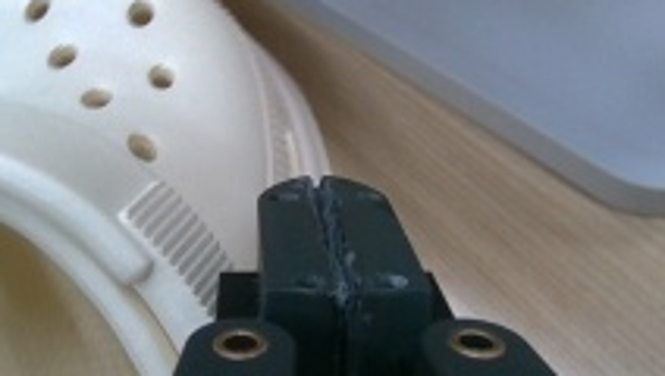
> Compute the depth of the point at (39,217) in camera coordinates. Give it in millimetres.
around 92 mm
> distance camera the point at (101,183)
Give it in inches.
around 3.7 in
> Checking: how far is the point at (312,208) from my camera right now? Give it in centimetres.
around 9.7 cm
